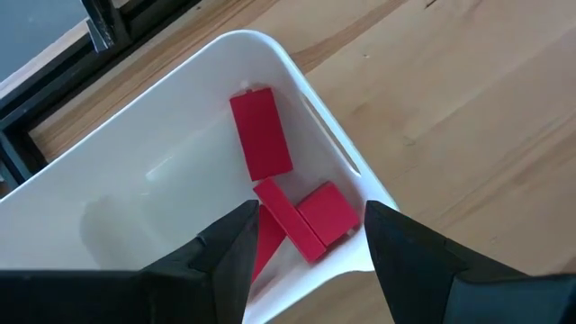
to reach the white bin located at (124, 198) do the jaws go right? Return a boolean.
False
Give me the range from the camera to the white bin.
22.5 centimeters.
Which side of the fingers is the red block located at (266, 154) on, and how far over?
That's 2.7 centimeters to the left.
Robot self-check: advance 20 centimeters in gripper direction; still short of the red block located at (266, 154)? Return a boolean.
False
